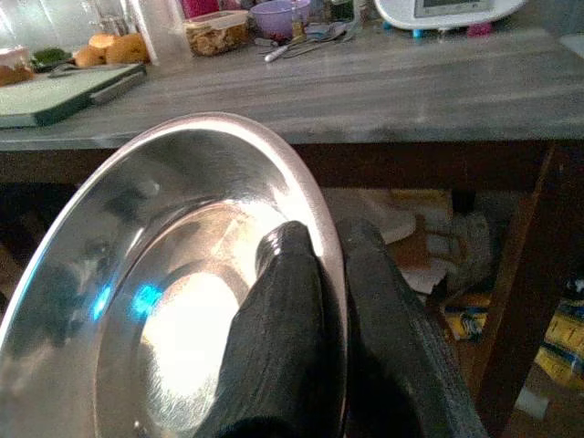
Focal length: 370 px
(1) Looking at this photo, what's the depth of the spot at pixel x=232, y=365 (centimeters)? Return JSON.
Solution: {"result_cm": 5.9}
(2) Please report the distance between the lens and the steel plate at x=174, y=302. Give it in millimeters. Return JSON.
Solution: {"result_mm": 158}
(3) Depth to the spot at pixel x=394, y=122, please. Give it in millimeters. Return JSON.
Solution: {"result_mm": 369}
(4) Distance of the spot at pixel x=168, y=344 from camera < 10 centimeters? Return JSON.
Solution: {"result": false}
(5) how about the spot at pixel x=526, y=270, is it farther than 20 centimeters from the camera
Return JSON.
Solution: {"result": true}
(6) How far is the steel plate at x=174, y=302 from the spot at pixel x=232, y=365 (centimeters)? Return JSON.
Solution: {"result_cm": 10.8}
